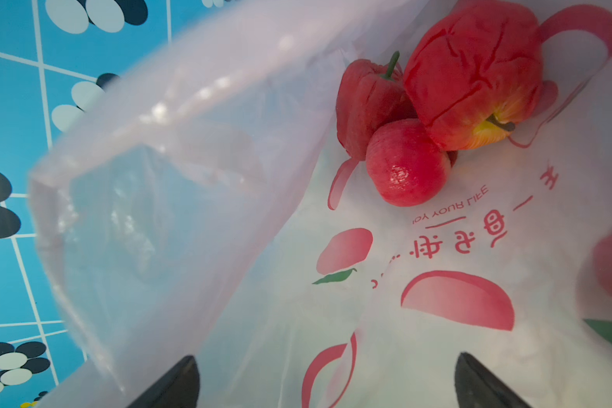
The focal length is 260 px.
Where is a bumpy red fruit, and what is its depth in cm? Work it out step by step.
Position in the image: (406, 163)
Edge pixels: (377, 130), (432, 197)
Span in pixels = sqrt((432 - 377)**2 + (197 - 130)**2) = 87 px
Actual span ~ 5.9 cm
Distance = focal length * actual span / span in pixels = 260 * 5.9 / 87 = 17.6 cm
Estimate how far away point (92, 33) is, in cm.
31.4
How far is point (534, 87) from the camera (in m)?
0.128
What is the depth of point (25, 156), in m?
0.330
